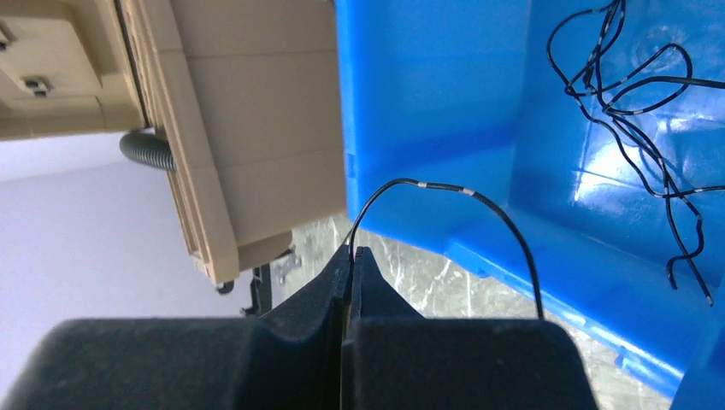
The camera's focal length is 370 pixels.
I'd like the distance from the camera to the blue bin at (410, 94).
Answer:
Approx. 0.180 m.
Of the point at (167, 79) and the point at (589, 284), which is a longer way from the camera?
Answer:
The point at (167, 79).
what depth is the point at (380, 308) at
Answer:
Approx. 0.081 m.
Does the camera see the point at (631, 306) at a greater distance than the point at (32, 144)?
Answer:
No.
